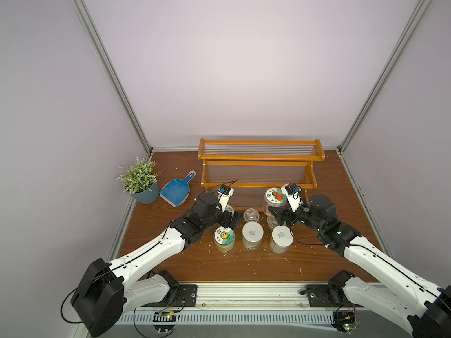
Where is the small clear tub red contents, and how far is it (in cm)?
(250, 214), 89.4 cm
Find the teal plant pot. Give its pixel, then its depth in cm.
(148, 196), 91.5 cm
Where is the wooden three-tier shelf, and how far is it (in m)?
(240, 165), 0.959 m
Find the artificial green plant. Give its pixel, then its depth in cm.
(139, 177), 89.0 cm
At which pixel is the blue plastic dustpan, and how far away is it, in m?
(175, 191), 1.048 m
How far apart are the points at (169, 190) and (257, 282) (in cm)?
59.2
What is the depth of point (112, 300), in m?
0.40
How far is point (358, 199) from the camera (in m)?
1.03
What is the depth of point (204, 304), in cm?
73.8
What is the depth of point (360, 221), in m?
0.94
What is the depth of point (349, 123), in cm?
112.1
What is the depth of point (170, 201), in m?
1.01
